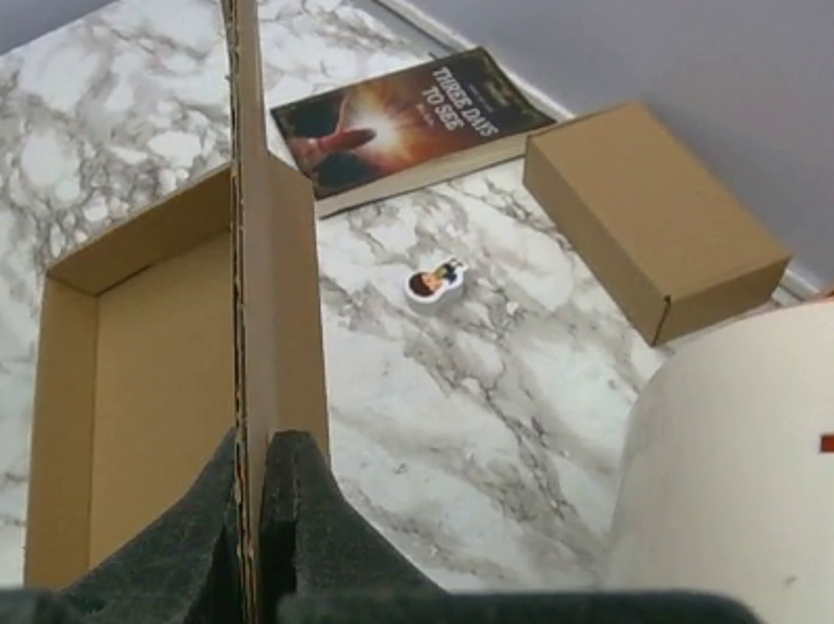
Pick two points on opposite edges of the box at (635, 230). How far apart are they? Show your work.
Physical size ≈ 10.7 cm
Edges: (593, 272), (703, 165)
Size in pixels = sqrt((703 - 593)^2 + (272 - 165)^2) = 153 px
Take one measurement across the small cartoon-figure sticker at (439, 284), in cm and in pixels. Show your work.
Physical size ≈ 4.4 cm
Edges: (407, 297), (464, 276)
Size in pixels = sqrt((464 - 407)^2 + (297 - 276)^2) = 61 px
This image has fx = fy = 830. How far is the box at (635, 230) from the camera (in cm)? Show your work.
Depth = focal length * physical size / size in pixels = 830 * 10.7 / 153 = 58.0 cm
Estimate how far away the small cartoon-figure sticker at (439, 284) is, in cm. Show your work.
Depth = focal length * physical size / size in pixels = 830 * 4.4 / 61 = 59.9 cm
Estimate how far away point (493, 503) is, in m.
0.508
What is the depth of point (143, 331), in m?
0.347
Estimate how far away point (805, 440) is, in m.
0.261
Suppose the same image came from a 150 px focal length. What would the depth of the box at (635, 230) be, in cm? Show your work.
Depth = focal length * physical size / size in pixels = 150 * 10.7 / 153 = 10.5 cm
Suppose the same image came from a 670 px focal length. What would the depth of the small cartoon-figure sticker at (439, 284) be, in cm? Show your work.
Depth = focal length * physical size / size in pixels = 670 * 4.4 / 61 = 48.3 cm
